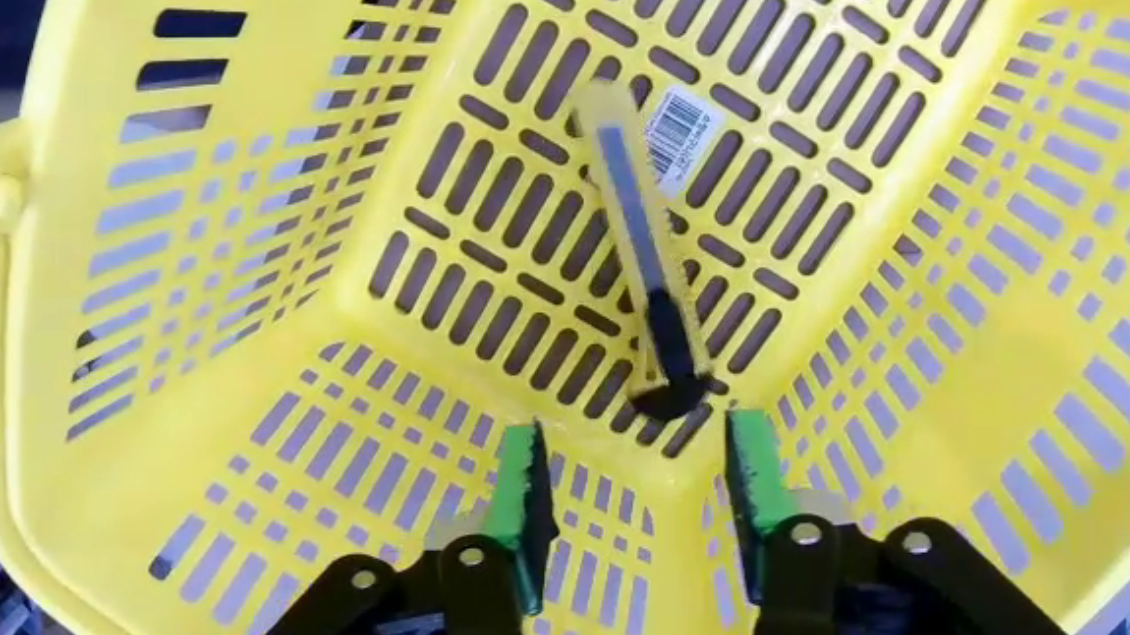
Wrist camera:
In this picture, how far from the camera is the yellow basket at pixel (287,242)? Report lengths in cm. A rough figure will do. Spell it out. twenty-three centimetres
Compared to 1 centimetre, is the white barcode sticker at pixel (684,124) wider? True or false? true
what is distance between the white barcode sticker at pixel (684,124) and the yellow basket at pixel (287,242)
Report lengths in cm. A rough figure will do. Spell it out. fifteen centimetres
